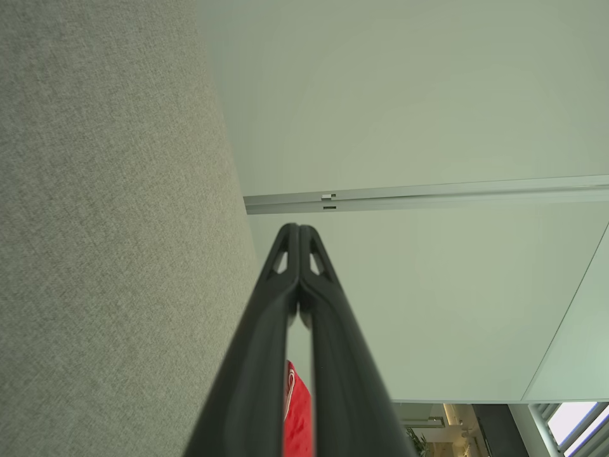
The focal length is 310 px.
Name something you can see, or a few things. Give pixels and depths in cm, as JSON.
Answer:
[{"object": "garment", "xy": [297, 412], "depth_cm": 54.5}]

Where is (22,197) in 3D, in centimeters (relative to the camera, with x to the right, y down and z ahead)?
(-12.0, -1.3, 12.3)

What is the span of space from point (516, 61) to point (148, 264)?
775 mm

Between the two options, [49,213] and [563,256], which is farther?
[563,256]

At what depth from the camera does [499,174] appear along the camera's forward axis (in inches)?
30.63

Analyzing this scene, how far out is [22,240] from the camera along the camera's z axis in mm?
123

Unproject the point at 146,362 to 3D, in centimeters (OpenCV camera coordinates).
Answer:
(-10.5, 8.9, 20.3)

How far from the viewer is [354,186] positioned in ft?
2.68

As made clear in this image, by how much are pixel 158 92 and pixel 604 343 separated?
5.131 ft

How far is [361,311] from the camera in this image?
1.08m

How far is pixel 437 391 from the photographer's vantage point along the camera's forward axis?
4.428 feet

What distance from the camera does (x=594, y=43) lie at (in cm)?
60.0

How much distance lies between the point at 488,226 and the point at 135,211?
906mm

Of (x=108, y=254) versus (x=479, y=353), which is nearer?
(x=108, y=254)

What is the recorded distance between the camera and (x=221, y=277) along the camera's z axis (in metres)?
0.34

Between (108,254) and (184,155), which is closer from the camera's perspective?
(108,254)

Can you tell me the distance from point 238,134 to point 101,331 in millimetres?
648

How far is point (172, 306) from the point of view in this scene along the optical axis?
236mm
